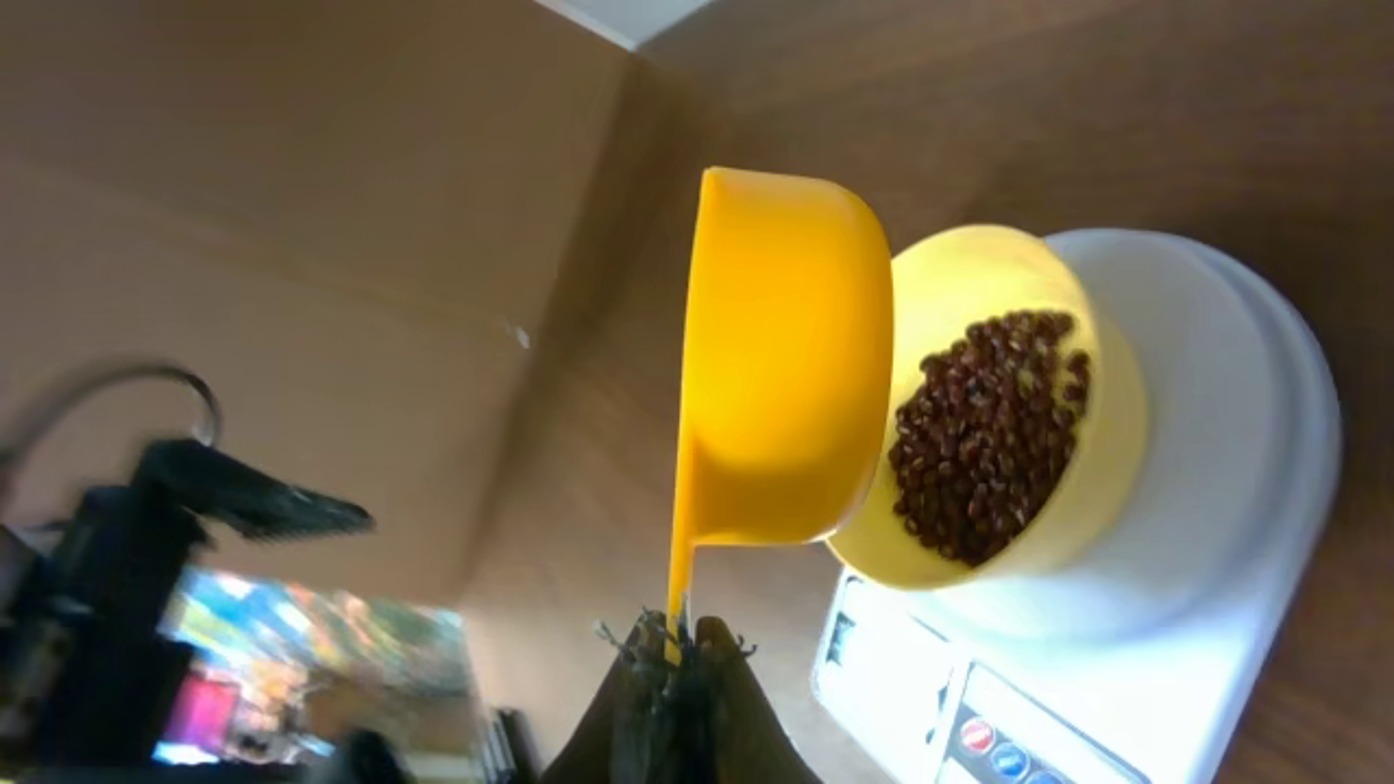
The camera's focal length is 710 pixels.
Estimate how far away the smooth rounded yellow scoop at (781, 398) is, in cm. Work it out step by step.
Actual size ≈ 2.8 cm
Endpoints: (683, 392), (885, 406)
Size in the image = √((885 − 683)² + (406 − 392)²) = 202 px
Distance = focal length × actual size / size in the image = 710 × 2.8 / 202 = 9.8 cm
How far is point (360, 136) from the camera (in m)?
0.849
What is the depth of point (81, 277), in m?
0.775
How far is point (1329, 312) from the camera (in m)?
0.211
